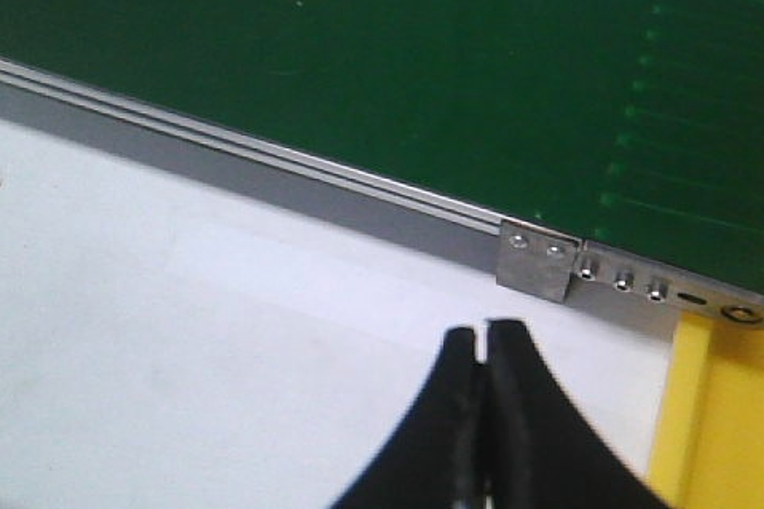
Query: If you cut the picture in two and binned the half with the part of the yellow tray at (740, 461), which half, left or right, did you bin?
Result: Right.
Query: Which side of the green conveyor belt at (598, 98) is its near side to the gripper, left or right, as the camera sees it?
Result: Left.
